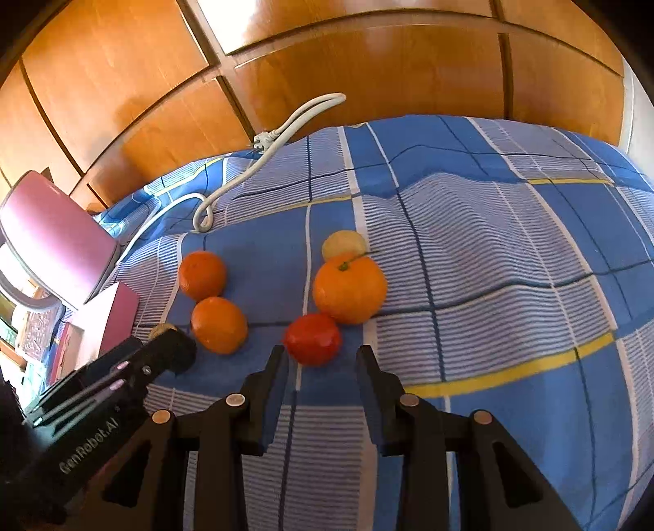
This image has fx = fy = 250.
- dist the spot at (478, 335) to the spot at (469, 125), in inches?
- The distance is about 10.3 inches.
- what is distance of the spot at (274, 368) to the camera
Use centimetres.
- That's 9.8 centimetres.
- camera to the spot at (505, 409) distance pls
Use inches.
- That's 3.4 inches.
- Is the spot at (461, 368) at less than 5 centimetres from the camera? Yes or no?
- no
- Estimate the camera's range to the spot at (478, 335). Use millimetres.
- Maybe 113 millimetres.
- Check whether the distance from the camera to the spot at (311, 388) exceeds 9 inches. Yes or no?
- no
